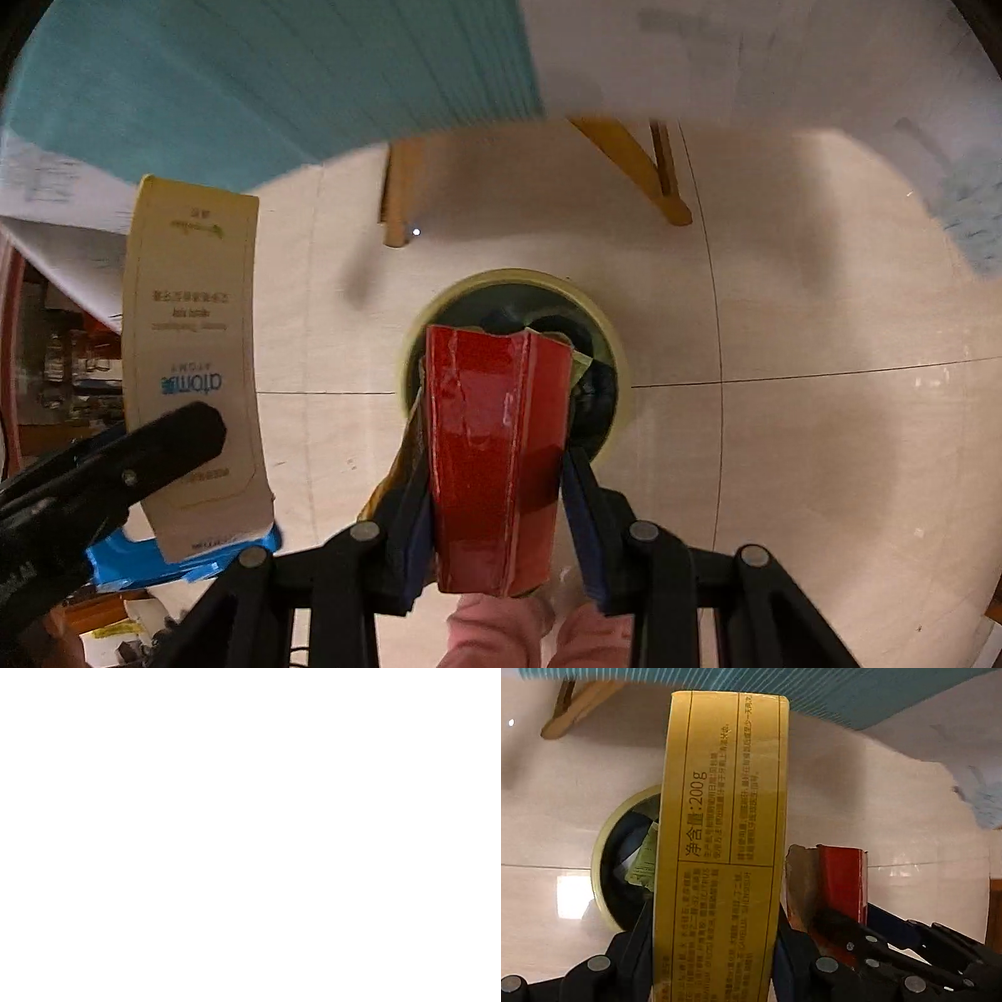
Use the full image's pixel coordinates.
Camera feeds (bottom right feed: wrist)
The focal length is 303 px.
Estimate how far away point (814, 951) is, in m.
0.085
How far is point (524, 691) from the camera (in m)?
0.558
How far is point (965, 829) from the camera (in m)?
1.073
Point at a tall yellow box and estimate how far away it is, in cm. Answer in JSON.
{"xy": [722, 843], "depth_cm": 9.5}
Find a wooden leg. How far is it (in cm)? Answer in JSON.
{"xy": [577, 706], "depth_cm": 43.5}
